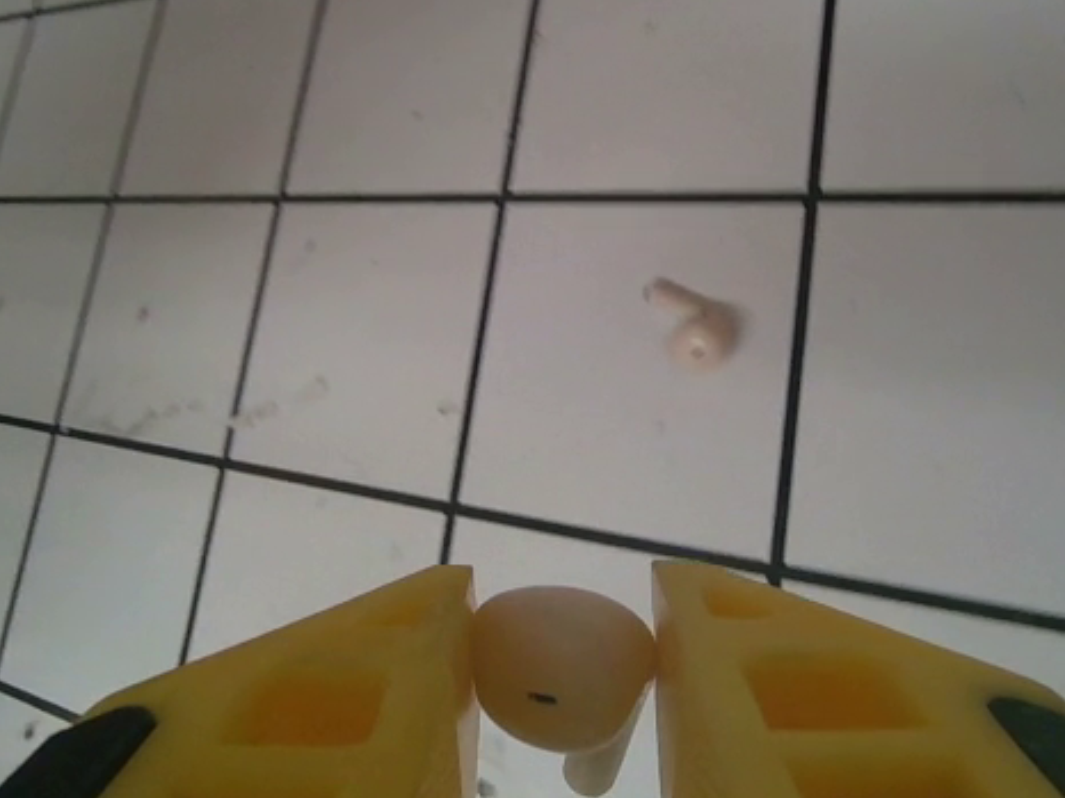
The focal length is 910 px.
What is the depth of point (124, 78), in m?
0.410
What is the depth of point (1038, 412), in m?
0.212
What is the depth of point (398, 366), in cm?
30.0
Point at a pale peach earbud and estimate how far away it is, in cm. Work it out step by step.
Location: (705, 339)
Edges: (673, 357), (699, 296)
Size in the image = √((699 − 673)² + (357 − 296)²) = 66 px
True size ≈ 1.9 cm
Distance = focal length × true size / size in the image = 910 × 1.9 / 66 = 26.2 cm
